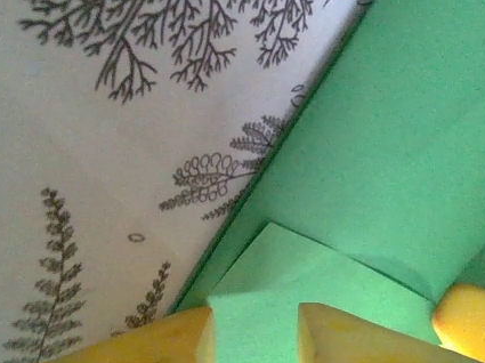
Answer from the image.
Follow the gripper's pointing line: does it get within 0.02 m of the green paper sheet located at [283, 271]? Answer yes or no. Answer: yes
